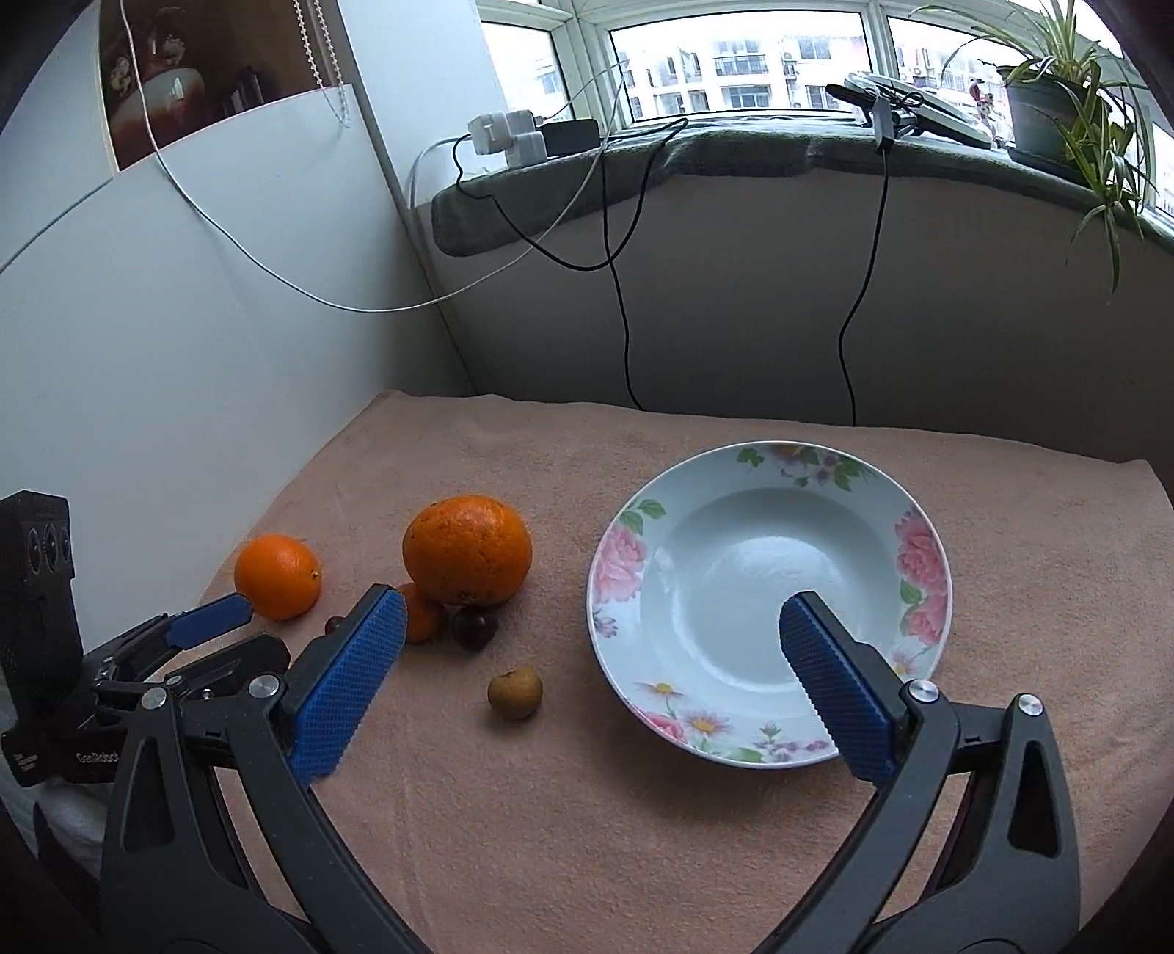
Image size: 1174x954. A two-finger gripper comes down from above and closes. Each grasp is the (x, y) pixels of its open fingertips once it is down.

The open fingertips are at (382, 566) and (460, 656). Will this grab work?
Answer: No

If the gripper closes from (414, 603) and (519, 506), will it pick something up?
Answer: Yes

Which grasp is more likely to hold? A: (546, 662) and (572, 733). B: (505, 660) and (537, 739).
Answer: B

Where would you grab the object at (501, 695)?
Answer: [[508, 663], [536, 733]]

